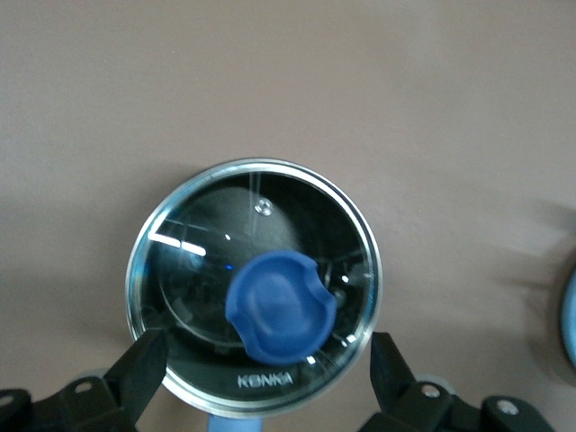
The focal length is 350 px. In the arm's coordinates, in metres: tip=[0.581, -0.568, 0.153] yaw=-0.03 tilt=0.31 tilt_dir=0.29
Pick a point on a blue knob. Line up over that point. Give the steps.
Blue knob: at (281, 310)
Where the gripper would land: (259, 336)
Error right in the image ≈ 0.013 m
Error up in the image ≈ 0.012 m
Image right, in the arm's axes = (cos(yaw), sin(yaw)) = (cos(-0.03), sin(-0.03)) = (1.000, -0.030)
Image up, in the arm's axes = (-sin(yaw), cos(yaw)) = (0.030, 1.000)
Move = error right × image right + error up × image up = 0.013 × (1.000, -0.030) + 0.012 × (0.030, 1.000) = (0.013, 0.012) m
Goal = tip + move = (0.581, -0.568) + (0.013, 0.012) = (0.594, -0.556) m
Length of the move = √(0.013² + 0.012²) = 0.018 m
Already lined up (within 0.02 m)? 0.018 < 0.02, so yes
